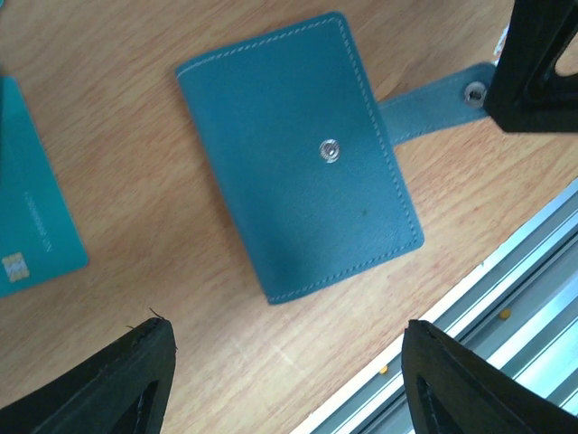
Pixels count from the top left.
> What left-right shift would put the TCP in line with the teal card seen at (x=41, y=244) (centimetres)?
Left 10.6 cm
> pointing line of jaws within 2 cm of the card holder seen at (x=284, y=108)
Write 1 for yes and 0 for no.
0
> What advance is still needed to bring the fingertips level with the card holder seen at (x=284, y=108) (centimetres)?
About 7.4 cm
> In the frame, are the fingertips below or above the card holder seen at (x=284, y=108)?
Below
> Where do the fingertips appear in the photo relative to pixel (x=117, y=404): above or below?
Above
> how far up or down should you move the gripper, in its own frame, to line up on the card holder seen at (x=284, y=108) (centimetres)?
Up 4.9 cm
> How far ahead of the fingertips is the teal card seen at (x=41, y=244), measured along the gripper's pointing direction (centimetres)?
About 5.6 cm
